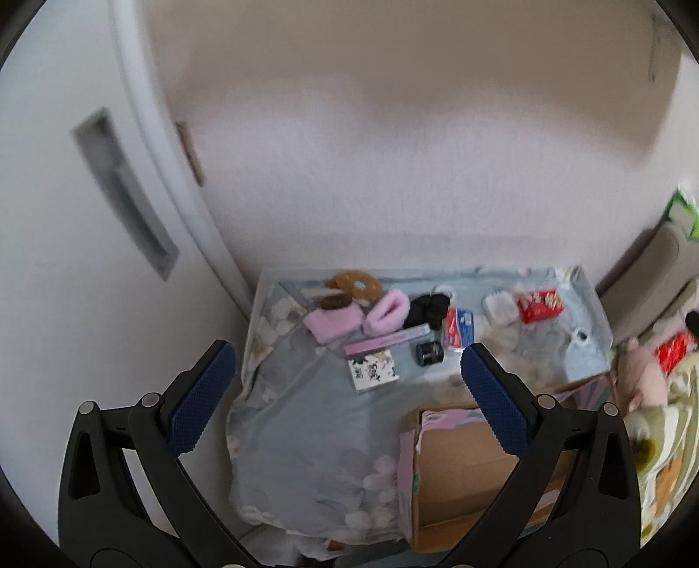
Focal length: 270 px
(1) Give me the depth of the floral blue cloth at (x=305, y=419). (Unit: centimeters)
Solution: 33.5 cm.
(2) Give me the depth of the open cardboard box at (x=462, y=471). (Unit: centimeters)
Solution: 27.0 cm.
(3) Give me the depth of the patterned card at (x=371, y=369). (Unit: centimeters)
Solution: 37.1 cm.
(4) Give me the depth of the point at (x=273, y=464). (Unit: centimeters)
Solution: 29.3 cm.
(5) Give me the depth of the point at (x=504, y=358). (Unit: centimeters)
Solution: 36.4 cm.
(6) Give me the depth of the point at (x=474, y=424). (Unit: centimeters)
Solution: 30.8 cm.
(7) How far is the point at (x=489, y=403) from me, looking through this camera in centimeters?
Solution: 7.7 cm.
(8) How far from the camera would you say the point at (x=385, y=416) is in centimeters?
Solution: 33.3 cm.
